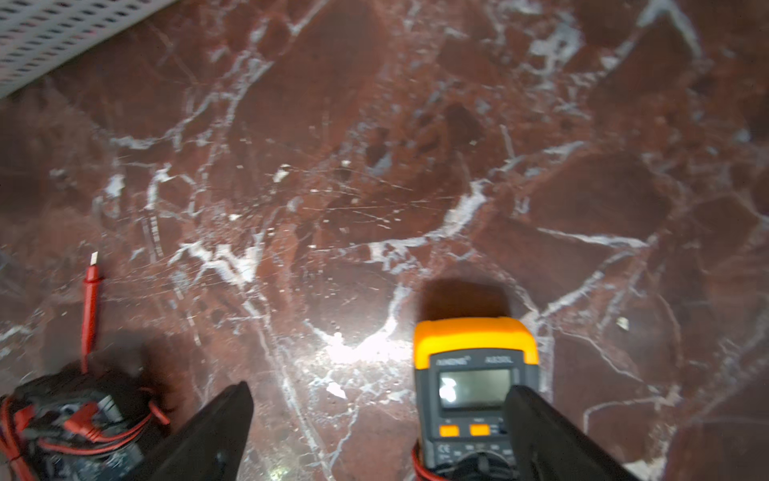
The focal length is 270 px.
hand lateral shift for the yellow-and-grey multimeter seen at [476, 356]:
5.6 centimeters right
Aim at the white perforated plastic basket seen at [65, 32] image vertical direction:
Up
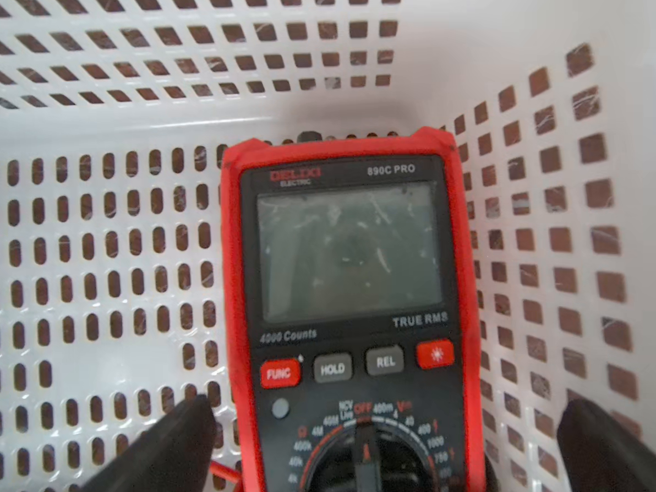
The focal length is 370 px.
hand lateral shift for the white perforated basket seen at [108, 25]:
9.1 centimeters left
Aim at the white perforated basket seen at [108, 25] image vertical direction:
Up
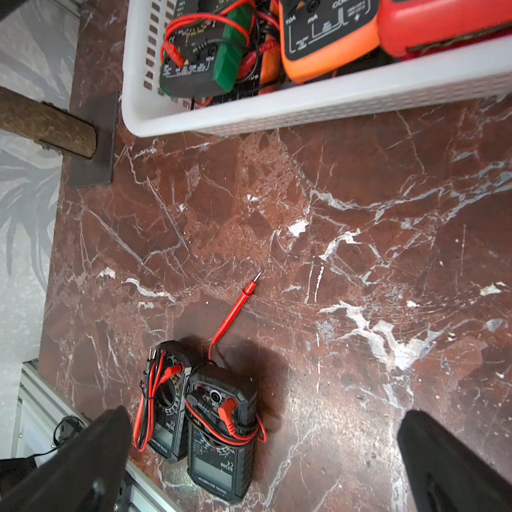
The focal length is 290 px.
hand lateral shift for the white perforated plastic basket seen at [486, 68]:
9.6 centimeters right
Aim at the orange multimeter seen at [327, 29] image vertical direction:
Up
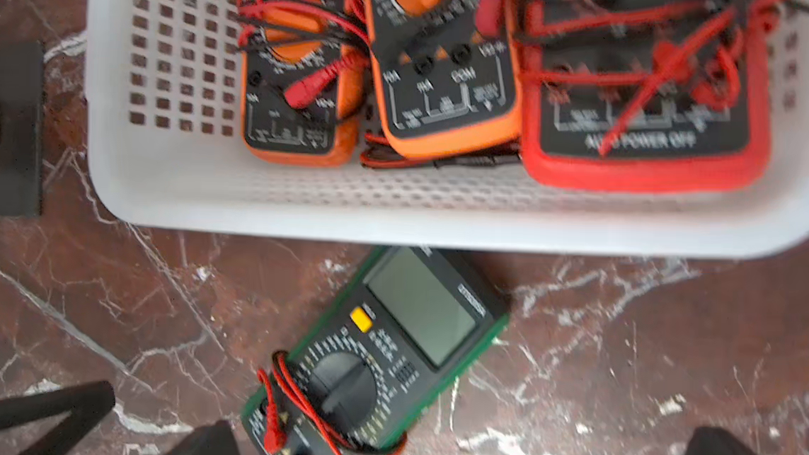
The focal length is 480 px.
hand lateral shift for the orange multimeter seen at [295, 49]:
10.0 centimeters left
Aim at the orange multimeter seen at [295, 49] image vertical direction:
Up
